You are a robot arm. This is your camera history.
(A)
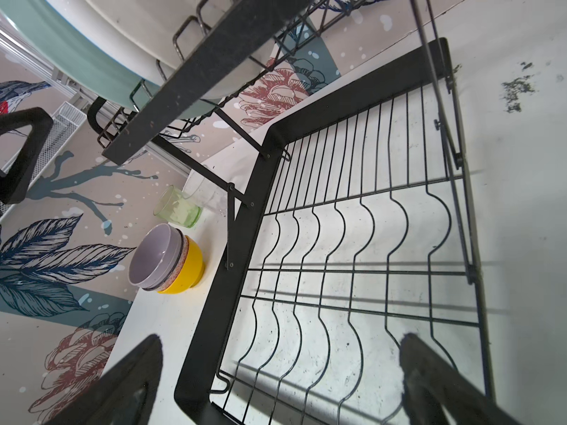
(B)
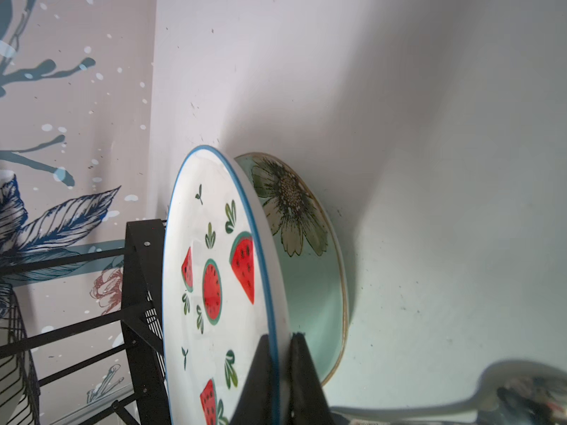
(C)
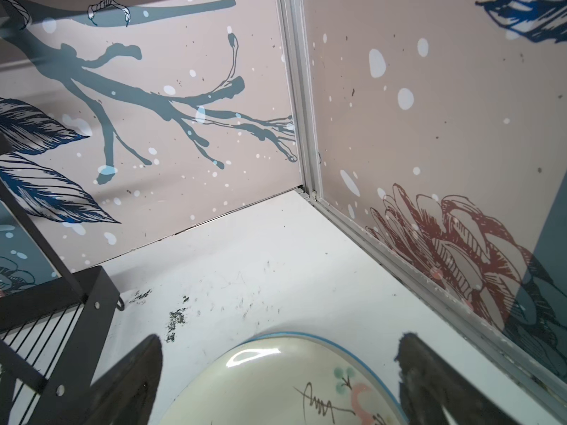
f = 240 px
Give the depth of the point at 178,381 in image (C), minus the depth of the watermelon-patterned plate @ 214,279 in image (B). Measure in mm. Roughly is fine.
96 mm
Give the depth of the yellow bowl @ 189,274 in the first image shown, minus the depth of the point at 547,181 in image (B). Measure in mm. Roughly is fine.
354 mm
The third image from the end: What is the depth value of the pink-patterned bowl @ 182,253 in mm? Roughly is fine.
around 434 mm
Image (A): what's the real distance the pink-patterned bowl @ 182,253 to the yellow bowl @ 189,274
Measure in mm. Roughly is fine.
around 42 mm
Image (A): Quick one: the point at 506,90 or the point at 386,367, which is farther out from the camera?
the point at 506,90
